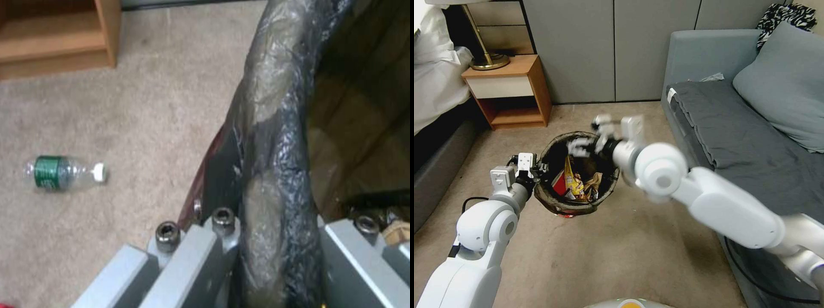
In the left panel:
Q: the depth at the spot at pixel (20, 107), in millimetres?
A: 792 millimetres
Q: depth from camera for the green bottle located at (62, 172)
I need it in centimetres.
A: 60.8 centimetres
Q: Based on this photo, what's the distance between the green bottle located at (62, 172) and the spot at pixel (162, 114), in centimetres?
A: 27.4 centimetres
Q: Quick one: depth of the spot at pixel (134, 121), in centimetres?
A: 74.7 centimetres
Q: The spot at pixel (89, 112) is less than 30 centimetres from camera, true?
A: Nope
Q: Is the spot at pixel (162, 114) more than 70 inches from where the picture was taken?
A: Nope
